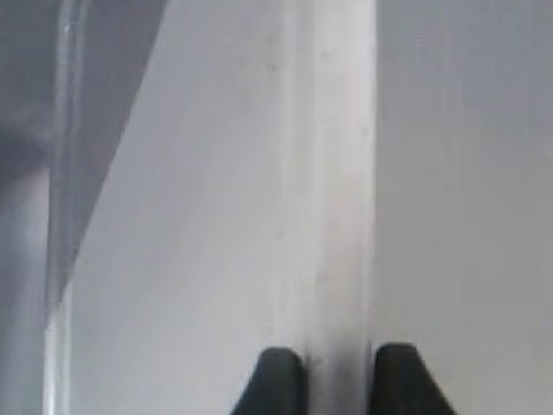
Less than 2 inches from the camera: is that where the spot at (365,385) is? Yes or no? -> No.
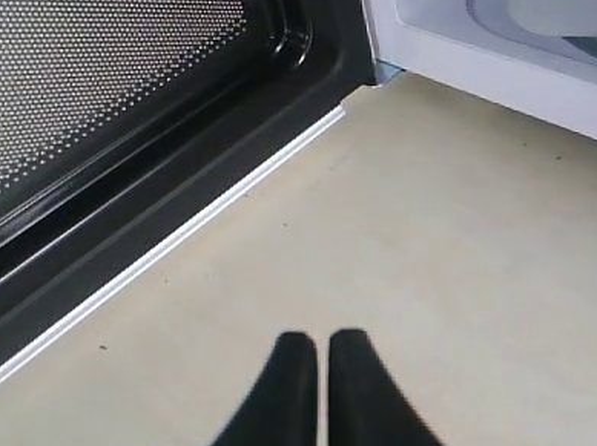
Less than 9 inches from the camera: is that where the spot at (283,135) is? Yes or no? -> No.
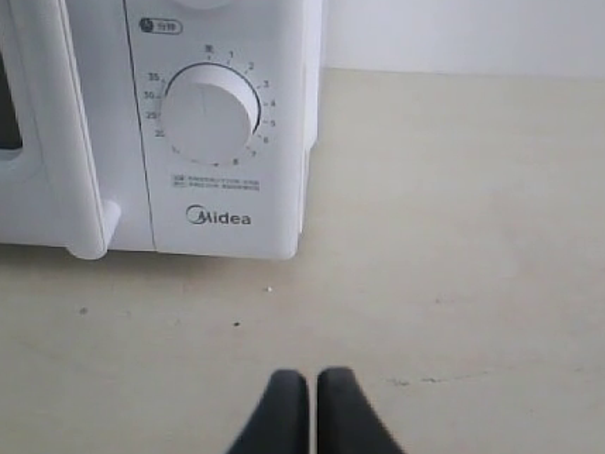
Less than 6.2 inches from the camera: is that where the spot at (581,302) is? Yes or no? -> No.
